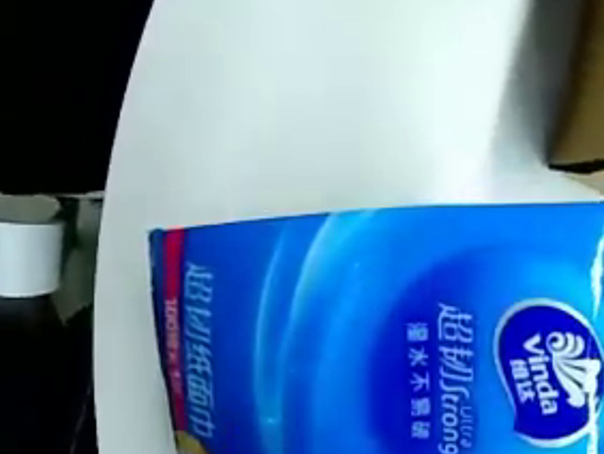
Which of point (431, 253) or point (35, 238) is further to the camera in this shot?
point (35, 238)

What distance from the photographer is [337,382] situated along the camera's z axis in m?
0.061

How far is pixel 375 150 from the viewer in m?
0.180

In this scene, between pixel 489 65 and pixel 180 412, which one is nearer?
pixel 180 412

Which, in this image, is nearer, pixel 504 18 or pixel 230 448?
pixel 230 448

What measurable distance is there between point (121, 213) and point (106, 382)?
7.7 cm

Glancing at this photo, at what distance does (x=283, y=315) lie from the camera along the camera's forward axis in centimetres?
6.4

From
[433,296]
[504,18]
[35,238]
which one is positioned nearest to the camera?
[433,296]

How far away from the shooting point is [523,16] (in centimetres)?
17.5

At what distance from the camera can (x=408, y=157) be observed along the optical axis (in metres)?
0.180

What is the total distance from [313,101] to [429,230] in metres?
0.131

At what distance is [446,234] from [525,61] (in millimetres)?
160

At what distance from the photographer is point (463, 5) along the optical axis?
0.576ft

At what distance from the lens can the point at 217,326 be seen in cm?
6.7

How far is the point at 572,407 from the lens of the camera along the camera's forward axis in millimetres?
52

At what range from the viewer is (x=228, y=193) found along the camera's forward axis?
0.182 m

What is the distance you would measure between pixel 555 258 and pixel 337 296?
0.101 ft

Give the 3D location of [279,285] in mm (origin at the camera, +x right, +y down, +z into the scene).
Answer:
(-3, 8, 64)

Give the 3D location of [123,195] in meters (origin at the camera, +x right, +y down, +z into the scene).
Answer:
(-0.077, -0.014, 0.184)

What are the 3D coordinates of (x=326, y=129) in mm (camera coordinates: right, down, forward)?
(9, -39, 180)

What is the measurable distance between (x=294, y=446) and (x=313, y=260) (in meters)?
0.028

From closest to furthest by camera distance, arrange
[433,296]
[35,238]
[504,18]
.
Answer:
[433,296], [504,18], [35,238]

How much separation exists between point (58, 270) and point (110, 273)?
17.2cm
